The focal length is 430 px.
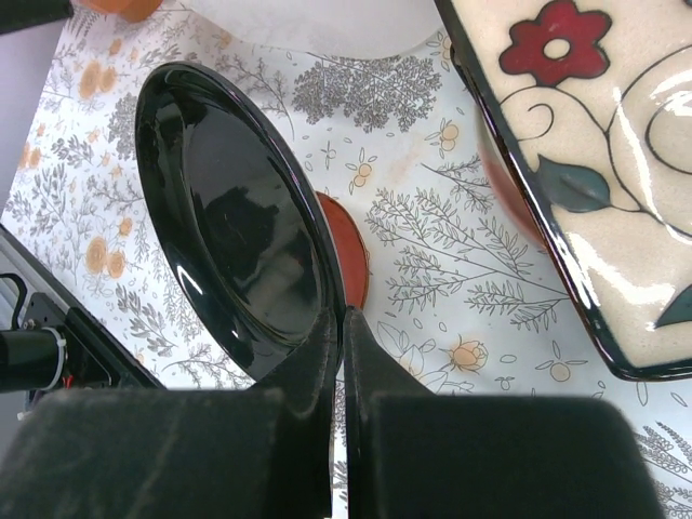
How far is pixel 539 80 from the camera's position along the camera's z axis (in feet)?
0.53

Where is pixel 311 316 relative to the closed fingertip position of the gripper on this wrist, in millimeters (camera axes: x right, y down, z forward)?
(-12, 1, 20)

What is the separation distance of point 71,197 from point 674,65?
1.819 feet

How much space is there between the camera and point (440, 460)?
1.21 inches

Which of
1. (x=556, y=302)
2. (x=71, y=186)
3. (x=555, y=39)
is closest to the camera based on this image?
(x=555, y=39)

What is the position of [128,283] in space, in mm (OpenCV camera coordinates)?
(-213, 19, 412)

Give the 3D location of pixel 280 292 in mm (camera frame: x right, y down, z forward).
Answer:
(-29, 12, 185)

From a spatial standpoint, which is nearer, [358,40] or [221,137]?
[221,137]

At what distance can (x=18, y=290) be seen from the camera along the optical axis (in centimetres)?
52.2

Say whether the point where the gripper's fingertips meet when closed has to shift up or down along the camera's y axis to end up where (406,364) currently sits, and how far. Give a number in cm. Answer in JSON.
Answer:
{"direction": "down", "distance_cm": 4.2}

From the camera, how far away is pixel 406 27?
10.95 inches

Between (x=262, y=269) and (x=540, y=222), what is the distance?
0.12m

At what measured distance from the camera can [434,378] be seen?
24.7 cm

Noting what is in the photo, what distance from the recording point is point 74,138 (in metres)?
0.51

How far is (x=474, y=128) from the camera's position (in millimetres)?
249

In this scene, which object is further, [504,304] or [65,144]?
[65,144]

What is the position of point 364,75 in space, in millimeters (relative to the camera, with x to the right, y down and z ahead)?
(13, -133, 297)

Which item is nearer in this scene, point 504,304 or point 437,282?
point 504,304

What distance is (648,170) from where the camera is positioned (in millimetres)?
144

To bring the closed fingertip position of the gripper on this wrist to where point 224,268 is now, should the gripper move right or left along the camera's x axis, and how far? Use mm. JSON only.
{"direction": "left", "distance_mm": 60}

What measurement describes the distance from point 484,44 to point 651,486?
0.18 m

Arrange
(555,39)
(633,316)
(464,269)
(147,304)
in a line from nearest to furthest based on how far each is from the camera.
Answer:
(633,316) < (555,39) < (464,269) < (147,304)

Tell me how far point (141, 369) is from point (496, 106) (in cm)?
36.9

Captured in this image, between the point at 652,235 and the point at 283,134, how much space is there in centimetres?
25.9

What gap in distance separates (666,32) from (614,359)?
114 millimetres

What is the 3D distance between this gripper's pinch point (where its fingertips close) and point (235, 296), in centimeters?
8.3

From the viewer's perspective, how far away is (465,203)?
249mm
